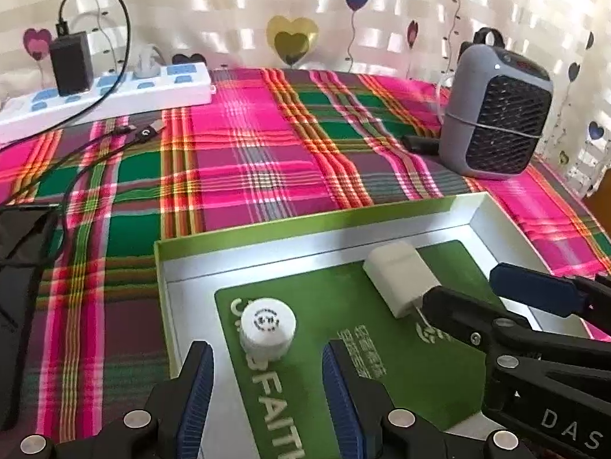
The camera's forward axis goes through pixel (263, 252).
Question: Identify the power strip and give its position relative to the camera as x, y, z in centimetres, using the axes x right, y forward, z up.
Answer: (-8.7, 33.3, 17.9)

